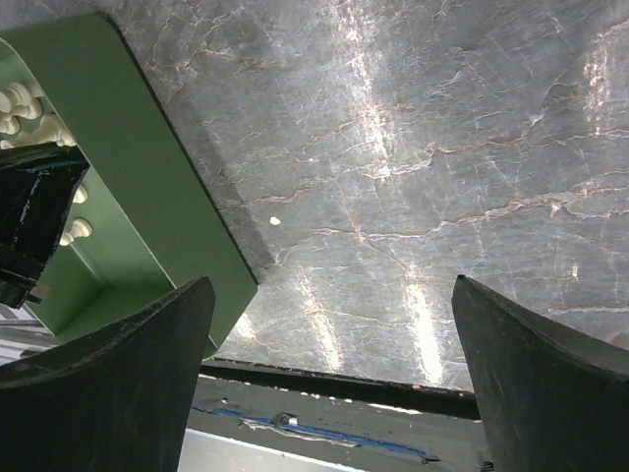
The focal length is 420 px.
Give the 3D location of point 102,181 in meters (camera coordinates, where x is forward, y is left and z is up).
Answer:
(0.216, 0.105, 0.027)

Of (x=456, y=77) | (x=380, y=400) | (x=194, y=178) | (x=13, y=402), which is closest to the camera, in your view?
(x=13, y=402)

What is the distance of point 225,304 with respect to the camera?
28.0 cm

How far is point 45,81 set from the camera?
0.196 m

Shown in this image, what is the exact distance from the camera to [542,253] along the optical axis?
20.9 centimetres

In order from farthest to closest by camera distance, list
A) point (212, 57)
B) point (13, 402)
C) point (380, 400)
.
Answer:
point (380, 400) > point (212, 57) > point (13, 402)

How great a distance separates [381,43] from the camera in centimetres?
18.2

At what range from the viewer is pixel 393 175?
21.8 centimetres

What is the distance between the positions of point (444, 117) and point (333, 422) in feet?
1.006

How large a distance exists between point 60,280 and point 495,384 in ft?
1.202

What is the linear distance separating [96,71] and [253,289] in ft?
0.538

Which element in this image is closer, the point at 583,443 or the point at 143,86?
the point at 583,443

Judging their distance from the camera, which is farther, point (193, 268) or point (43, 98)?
point (43, 98)

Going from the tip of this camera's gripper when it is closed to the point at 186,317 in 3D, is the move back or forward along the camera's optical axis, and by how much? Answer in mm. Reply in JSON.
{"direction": "back", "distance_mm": 27}

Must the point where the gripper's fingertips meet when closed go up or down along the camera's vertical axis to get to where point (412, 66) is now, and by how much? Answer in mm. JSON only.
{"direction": "up", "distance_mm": 92}

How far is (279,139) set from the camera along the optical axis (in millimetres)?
233

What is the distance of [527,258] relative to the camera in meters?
0.215

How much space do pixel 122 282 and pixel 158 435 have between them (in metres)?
0.310

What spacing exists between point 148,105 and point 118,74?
0.022m

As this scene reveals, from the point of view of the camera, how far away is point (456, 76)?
177mm

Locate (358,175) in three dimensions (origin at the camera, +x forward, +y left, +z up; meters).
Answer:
(0.226, -0.024, 0.032)

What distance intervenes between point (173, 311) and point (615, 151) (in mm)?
181

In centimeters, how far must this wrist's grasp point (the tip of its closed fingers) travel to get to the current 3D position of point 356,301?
14.0

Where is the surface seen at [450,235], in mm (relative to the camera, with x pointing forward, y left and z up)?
(225, -74, 0)

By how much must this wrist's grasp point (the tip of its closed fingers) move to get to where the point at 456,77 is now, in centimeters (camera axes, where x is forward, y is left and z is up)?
(2.8, -5.5, 8.6)

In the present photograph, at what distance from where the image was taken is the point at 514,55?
0.164 metres

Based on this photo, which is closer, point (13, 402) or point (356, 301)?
point (13, 402)
